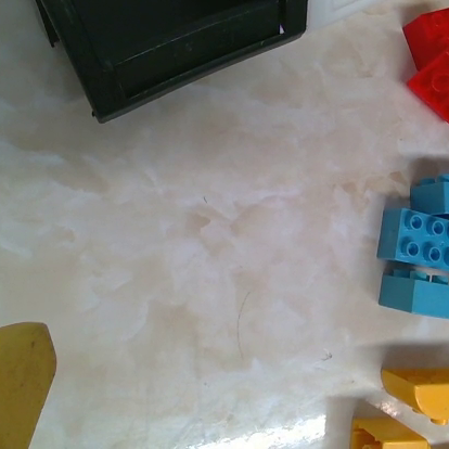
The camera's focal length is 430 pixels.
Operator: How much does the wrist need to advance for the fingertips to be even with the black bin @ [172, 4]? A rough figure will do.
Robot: 19 cm
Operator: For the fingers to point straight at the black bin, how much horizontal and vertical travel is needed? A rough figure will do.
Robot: 5 cm to the left / 6 cm up
